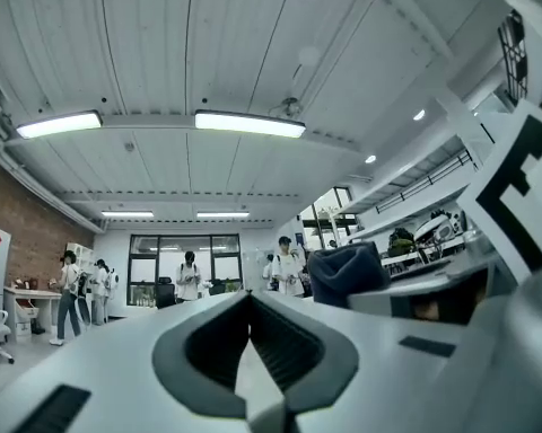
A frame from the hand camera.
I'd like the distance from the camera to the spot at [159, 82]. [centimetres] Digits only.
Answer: 116
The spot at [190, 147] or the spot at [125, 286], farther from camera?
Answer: spot at [125, 286]
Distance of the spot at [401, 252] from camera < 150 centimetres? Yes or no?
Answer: no
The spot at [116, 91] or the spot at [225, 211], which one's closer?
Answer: spot at [116, 91]
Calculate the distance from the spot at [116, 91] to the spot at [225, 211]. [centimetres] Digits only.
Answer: 298
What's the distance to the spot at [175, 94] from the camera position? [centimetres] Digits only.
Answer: 133
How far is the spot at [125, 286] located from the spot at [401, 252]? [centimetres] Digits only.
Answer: 605
